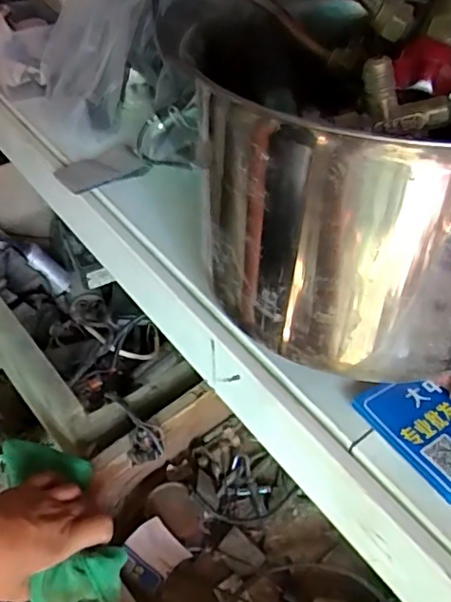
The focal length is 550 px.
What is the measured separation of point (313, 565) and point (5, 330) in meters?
0.427

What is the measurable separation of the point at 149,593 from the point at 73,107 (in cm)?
48.5

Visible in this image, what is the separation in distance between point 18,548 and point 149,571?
0.693ft

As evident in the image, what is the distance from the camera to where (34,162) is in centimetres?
42.5

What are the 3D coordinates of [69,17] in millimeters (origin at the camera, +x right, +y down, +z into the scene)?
(-118, -214, 406)

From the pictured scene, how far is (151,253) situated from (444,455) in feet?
0.637

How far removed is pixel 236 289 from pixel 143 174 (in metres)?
0.166

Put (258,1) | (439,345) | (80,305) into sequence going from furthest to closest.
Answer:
(80,305)
(258,1)
(439,345)

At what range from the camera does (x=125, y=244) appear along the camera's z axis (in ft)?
1.135

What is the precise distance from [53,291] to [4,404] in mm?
692

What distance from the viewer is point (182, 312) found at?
31.7 cm

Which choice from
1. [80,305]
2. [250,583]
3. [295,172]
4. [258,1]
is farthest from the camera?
[80,305]

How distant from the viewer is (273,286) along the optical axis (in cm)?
24.0

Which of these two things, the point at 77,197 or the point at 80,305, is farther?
the point at 80,305

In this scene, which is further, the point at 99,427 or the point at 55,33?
the point at 99,427

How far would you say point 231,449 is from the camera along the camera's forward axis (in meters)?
0.697

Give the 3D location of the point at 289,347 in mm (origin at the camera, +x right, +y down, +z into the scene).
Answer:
(29, 21, 257)

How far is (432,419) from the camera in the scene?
0.871ft

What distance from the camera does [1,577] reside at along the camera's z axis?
1.402 ft

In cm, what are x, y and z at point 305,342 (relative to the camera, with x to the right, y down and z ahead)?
(3.6, 1.9, 25.0)

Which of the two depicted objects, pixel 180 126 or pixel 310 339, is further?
pixel 180 126

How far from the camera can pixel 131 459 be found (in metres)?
0.583

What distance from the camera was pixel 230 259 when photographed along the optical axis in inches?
10.15
